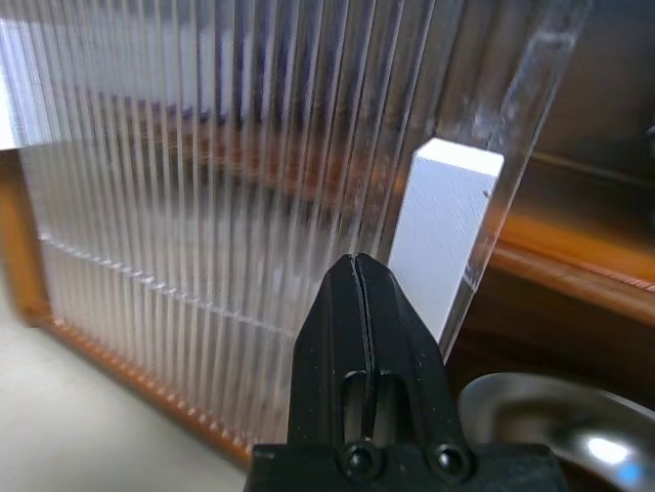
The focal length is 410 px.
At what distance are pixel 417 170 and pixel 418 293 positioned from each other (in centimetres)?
3.1

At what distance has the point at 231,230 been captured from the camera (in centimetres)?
20.2

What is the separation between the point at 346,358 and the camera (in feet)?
0.23

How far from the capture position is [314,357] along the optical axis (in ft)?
0.24

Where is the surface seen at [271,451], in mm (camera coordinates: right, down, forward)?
(-8, 31, 61)

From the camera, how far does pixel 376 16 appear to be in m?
0.13

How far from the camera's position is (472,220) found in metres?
0.09

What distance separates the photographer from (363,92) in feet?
0.50

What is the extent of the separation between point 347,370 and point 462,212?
0.05 meters

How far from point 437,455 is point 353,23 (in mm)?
130

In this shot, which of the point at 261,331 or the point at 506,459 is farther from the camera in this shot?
the point at 261,331

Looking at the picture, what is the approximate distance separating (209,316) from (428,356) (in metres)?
0.18

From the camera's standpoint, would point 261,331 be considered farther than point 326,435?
Yes

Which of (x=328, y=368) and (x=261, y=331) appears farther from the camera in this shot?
(x=261, y=331)

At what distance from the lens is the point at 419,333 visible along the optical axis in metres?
0.08

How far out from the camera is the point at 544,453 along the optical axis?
0.201 ft

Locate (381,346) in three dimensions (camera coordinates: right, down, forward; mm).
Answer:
(11, 18, 73)

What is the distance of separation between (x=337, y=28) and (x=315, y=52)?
0.53 inches

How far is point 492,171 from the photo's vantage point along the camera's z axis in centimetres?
8.9

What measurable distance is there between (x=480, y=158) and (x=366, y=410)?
0.06 meters

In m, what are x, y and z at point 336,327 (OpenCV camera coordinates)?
(0.003, 0.016, 0.078)
